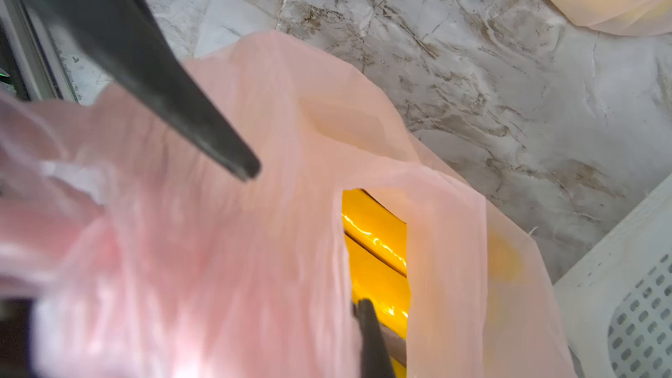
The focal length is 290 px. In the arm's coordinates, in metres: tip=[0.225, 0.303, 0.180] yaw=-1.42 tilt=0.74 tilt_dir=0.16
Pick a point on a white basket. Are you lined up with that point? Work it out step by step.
White basket: at (665, 297)
Spot straight below the gripper: (361, 269)
Error right in the picture ≈ 0.256 m
Error up in the picture ≈ -0.019 m
Picture right, in the arm's axes = (cos(yaw), sin(yaw)) = (cos(-1.42), sin(-1.42)) = (0.150, -0.989)
Picture up, in the arm's axes = (-sin(yaw), cos(yaw)) = (0.989, 0.150)
Move = error right * picture right + error up * picture up = 0.256 * (0.150, -0.989) + (-0.019) * (0.989, 0.150) = (0.020, -0.256) m
New position = tip + move = (0.225, 0.303) + (0.020, -0.256) = (0.245, 0.047) m
Length of the move = sqrt(0.020^2 + (-0.256)^2) = 0.257 m
Lined up (within 0.02 m)? 0.257 >= 0.02, so no
